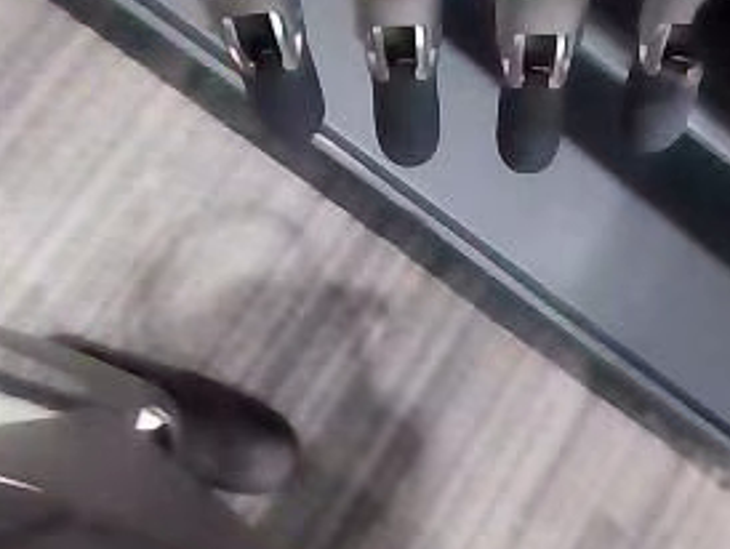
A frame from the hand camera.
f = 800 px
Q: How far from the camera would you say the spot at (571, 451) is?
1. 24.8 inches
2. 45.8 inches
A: 1. 24.8 inches
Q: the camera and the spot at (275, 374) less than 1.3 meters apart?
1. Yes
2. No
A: 1. Yes
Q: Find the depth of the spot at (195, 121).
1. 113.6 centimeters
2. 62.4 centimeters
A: 2. 62.4 centimeters
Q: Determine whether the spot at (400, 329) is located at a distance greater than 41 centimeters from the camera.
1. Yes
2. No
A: 1. Yes
